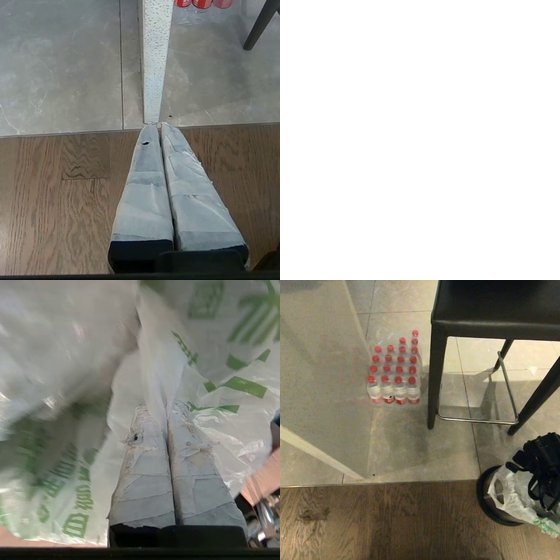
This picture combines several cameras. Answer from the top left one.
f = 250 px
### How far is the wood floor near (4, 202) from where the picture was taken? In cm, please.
Approx. 64.8 cm

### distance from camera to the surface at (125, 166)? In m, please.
Approx. 0.684 m

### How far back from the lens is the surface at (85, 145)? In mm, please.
Approx. 703 mm

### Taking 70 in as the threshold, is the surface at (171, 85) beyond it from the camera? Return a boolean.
False

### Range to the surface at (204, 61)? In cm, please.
Approx. 79.6 cm

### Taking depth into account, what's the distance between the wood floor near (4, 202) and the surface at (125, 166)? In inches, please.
Approx. 12.9 in

